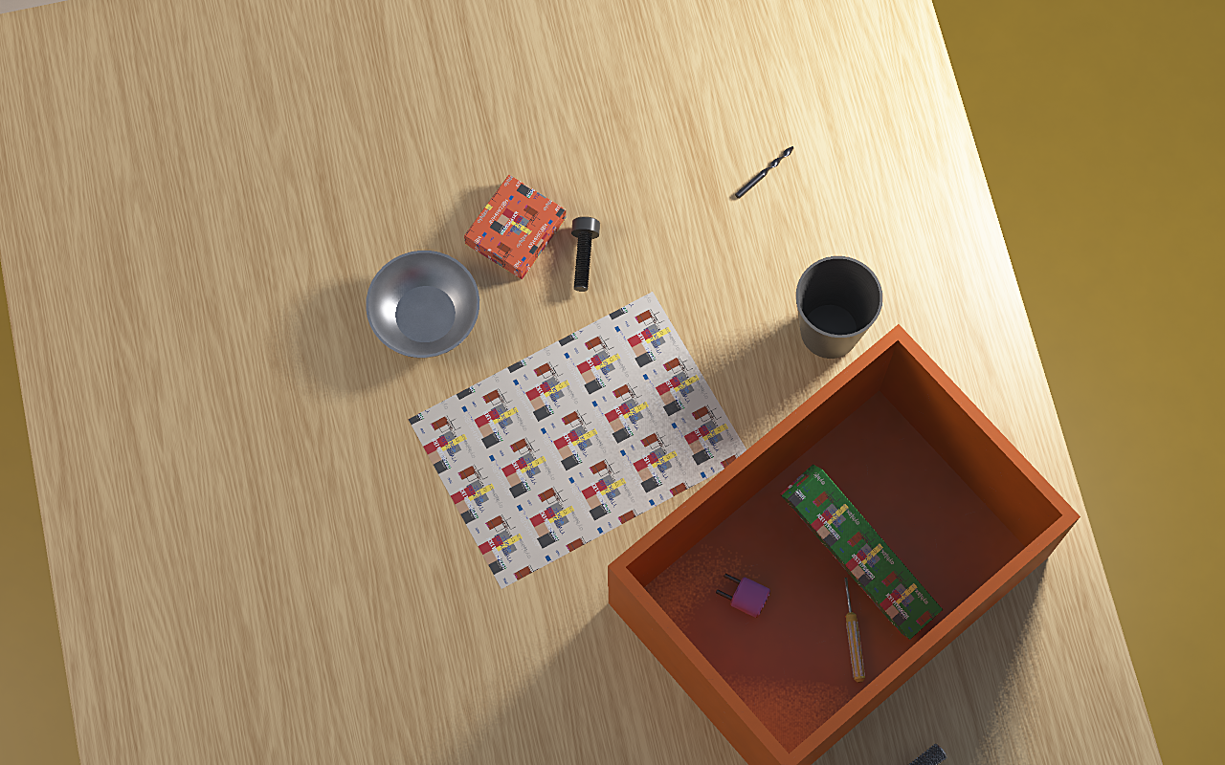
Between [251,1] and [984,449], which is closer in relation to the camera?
[984,449]

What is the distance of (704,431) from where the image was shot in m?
2.41

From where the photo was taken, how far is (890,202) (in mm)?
2488

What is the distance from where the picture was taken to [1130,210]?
3.48m

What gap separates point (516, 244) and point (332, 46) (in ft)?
1.07

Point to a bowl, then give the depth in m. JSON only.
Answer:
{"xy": [422, 304], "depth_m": 2.448}

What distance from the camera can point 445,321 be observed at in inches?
96.13

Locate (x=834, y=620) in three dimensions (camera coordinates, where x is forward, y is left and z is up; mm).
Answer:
(2344, -228, -245)

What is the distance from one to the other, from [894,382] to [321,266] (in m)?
0.63

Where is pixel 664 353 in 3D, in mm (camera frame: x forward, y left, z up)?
(2435, -56, 31)

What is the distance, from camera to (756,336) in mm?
2441

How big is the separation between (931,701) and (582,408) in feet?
1.56

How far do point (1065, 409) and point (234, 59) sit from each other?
1440mm

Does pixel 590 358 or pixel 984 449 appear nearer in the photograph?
pixel 984 449

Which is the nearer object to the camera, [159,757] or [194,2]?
[159,757]

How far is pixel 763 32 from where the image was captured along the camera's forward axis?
255.0 cm

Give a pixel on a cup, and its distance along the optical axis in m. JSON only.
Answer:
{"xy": [836, 304], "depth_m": 2.444}

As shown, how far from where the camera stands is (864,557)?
2.29 m

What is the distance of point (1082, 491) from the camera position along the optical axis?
131.76 inches
